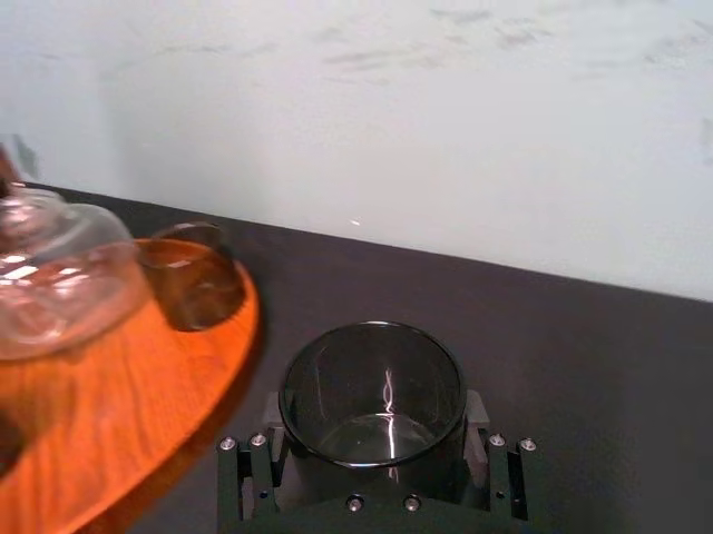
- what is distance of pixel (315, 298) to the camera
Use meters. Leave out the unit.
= 0.35
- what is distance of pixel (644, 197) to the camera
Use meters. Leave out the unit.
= 0.29
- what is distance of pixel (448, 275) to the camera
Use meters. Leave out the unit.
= 0.36
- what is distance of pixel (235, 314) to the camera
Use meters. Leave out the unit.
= 0.34
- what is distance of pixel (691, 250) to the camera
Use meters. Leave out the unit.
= 0.29
